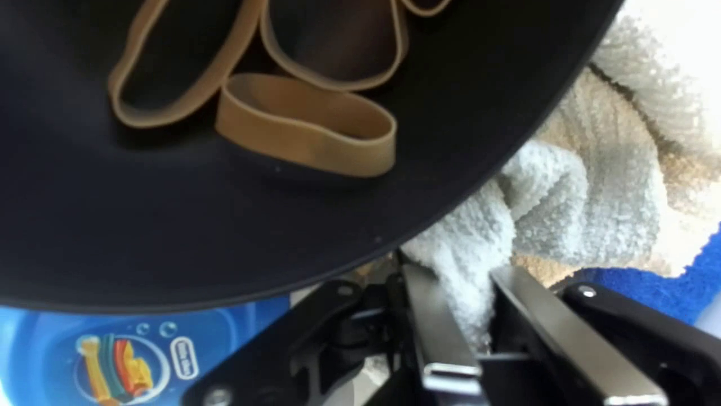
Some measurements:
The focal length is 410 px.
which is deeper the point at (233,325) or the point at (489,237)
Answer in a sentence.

The more distant is the point at (233,325).

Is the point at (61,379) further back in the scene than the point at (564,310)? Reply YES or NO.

YES

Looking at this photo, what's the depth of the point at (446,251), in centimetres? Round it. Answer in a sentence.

That's 12cm.

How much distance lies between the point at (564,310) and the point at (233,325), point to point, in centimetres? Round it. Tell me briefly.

About 11cm apart.

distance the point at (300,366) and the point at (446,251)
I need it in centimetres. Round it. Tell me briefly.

roughly 5cm

